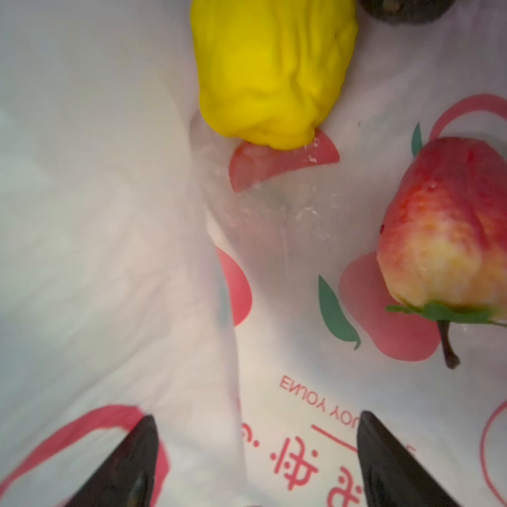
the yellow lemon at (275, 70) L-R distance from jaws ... 9 millimeters right
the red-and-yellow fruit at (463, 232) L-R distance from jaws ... 81 millimeters right
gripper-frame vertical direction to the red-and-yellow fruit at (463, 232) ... up
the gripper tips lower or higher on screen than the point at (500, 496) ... higher
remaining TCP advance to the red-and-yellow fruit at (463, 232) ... 40 millimeters
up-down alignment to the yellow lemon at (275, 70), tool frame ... 100 millimeters up
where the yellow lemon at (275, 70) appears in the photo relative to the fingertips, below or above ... above
